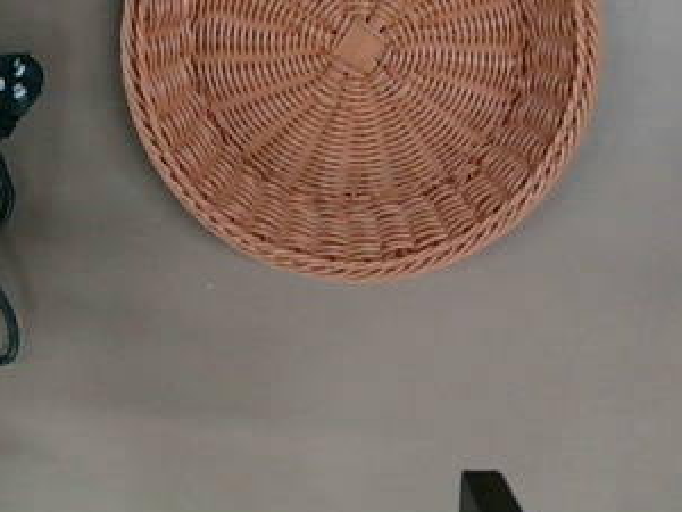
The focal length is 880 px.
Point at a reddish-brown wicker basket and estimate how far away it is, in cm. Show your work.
Location: (362, 3)
Endpoints: (123, 42), (599, 42)
Span in pixels = 599 - 123 = 476 px
Real span: about 29.0 cm
Distance = focal length * real span / span in pixels = 880 * 29.0 / 476 = 53.6 cm
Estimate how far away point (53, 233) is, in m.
0.62
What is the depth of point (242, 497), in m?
0.67
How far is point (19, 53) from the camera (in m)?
0.57
